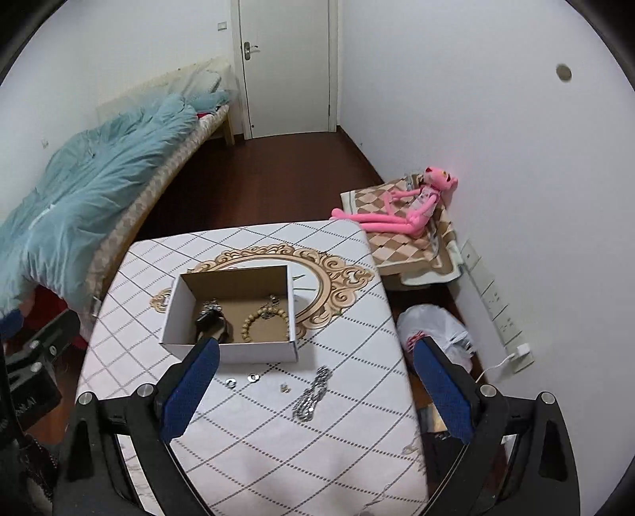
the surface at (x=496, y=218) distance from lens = 54 centimetres.
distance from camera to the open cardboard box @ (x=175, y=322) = 31 centimetres.
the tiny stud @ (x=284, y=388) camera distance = 30 centimetres.
